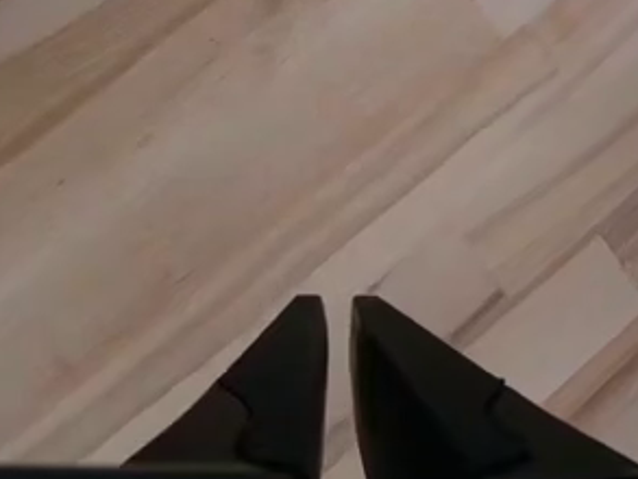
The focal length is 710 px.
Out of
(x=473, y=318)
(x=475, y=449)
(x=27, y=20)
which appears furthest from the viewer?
(x=473, y=318)

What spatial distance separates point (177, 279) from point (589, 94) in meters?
0.207

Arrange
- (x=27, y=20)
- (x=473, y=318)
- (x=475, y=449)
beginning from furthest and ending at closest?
(x=473, y=318)
(x=27, y=20)
(x=475, y=449)

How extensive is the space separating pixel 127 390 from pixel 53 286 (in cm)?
5.4

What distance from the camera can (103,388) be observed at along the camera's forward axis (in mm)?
292

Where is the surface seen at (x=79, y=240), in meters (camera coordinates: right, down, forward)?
(-0.100, 0.000, 0.288)

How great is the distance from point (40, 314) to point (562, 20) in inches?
10.51

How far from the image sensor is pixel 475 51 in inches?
12.61

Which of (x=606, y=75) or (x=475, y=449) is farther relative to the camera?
(x=606, y=75)

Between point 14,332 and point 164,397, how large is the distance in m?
0.068

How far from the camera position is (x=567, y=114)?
13.01 inches

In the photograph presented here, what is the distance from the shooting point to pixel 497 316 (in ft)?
1.074

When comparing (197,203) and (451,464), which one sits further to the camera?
(197,203)

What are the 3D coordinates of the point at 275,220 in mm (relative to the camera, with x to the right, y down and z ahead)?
(-19, -8, 305)

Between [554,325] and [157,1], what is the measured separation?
0.229 metres

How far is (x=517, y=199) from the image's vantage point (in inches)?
12.87

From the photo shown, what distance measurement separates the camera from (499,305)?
32.7 centimetres

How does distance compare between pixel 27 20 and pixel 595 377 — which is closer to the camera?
pixel 27 20

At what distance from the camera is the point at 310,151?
307 mm

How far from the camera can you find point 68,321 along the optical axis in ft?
0.946

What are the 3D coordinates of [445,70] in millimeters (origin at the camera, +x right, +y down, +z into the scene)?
(56, -76, 318)

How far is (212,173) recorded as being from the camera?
0.298m

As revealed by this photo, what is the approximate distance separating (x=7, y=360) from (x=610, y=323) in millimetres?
270
